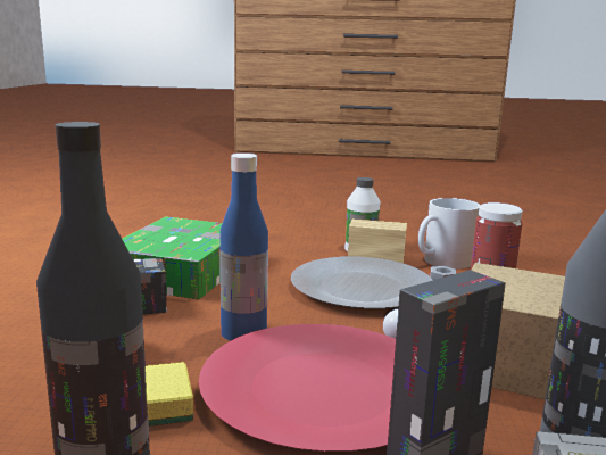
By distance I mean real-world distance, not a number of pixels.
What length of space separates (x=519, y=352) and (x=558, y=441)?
0.727 ft

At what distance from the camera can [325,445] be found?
565 millimetres

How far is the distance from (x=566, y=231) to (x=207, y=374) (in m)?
0.935

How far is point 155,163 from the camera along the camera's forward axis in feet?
6.396

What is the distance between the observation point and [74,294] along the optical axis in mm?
443

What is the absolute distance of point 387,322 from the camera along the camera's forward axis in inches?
31.14

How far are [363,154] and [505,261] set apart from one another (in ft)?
4.028

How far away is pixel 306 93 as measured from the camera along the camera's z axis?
2104mm

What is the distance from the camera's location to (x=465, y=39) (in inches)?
79.50

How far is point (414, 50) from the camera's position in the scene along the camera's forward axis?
6.694ft

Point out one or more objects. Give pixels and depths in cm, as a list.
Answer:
- plate (356,280): 100.5 cm

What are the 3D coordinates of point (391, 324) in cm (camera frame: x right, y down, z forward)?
(11.0, 12.1, 78.5)

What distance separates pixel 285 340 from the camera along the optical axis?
775 millimetres

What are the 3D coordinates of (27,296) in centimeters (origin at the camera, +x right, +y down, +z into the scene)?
(-40.1, 10.0, 91.3)
